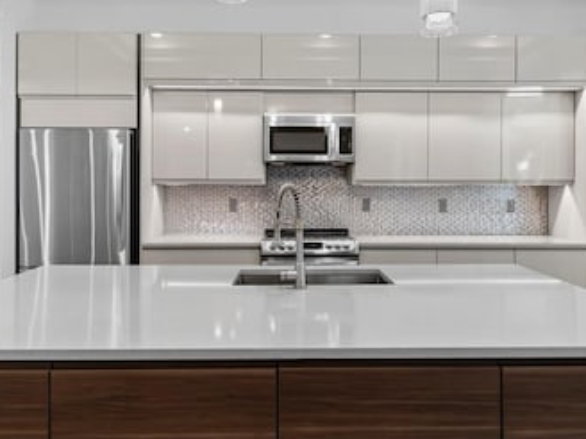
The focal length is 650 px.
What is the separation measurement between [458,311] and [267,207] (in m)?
3.12

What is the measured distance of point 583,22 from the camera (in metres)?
4.83

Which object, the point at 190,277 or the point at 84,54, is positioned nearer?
the point at 190,277

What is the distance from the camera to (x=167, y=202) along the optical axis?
500 cm

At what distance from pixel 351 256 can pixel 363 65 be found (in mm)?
1346

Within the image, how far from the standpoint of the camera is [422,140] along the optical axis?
15.3ft

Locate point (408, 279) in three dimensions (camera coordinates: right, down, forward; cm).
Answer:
(48, 25, 270)

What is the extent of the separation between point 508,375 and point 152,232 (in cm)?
337

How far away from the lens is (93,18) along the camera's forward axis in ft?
15.7

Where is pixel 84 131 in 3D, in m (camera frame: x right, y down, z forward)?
(-1.43, -0.61, 4.43)

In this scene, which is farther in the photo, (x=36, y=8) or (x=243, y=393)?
(x=36, y=8)

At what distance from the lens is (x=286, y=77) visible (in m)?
4.50

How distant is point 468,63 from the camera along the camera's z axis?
4.52m

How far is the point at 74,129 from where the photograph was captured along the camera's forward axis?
14.5 ft

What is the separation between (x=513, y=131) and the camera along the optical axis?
4.67 meters

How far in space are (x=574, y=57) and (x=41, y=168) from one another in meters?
3.78

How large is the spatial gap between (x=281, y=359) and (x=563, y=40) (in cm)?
383

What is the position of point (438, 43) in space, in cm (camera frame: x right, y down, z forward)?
(102, -124, 450)

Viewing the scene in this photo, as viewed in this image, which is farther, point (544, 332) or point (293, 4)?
point (293, 4)

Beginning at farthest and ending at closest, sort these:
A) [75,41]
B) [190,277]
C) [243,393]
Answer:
[75,41] → [190,277] → [243,393]

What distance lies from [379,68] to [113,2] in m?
2.04

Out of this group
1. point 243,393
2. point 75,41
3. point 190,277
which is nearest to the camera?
point 243,393

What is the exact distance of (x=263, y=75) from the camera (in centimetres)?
449
